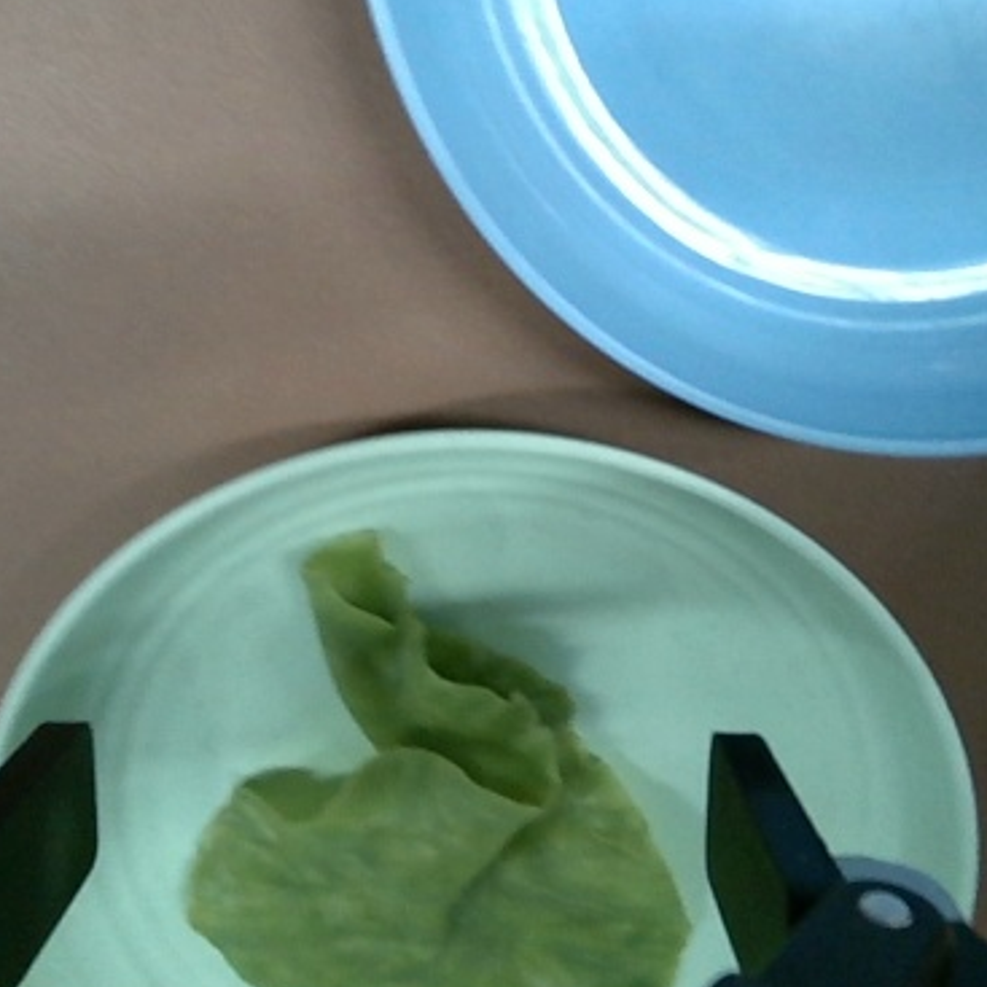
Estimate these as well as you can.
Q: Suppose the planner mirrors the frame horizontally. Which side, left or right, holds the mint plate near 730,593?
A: left
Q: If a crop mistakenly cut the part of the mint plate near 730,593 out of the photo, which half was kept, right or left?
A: left
